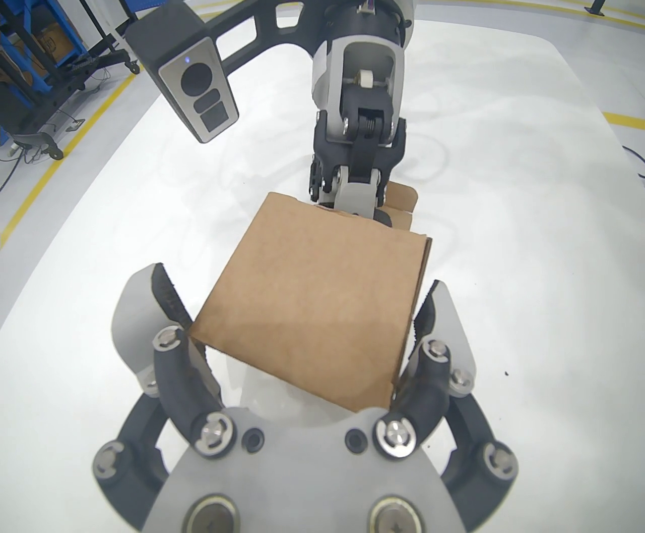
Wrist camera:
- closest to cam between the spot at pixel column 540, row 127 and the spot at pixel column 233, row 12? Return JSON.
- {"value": "spot at pixel column 233, row 12"}
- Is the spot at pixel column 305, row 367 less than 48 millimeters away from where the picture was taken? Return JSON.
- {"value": false}
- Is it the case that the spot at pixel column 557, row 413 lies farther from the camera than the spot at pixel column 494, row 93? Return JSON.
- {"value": false}
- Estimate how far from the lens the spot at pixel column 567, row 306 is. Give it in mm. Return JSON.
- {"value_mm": 165}
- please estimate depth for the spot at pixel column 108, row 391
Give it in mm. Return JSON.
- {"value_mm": 162}
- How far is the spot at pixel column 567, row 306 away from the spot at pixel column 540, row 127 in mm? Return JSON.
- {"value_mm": 218}
